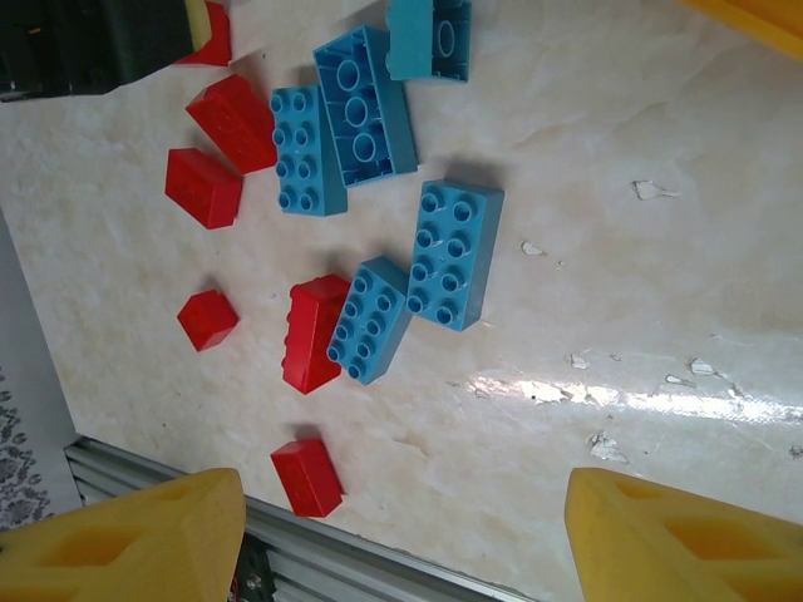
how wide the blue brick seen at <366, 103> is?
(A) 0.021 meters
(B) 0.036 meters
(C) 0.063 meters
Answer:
(B)
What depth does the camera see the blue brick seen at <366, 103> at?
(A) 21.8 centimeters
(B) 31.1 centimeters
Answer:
(A)
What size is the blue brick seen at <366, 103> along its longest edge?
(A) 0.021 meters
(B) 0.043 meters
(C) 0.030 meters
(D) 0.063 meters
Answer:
(D)
